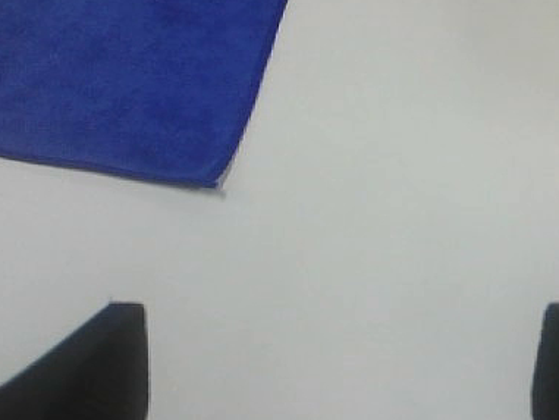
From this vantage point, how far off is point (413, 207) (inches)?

Maybe 14.9 inches.

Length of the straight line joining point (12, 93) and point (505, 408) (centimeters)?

Estimated: 30.6 centimeters.

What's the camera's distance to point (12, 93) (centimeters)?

It's roughly 42.1 centimeters from the lens.

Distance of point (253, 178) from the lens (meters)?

I'd estimate 0.393 meters.

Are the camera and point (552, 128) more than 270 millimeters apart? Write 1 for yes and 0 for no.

1

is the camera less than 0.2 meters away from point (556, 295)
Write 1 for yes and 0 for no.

0

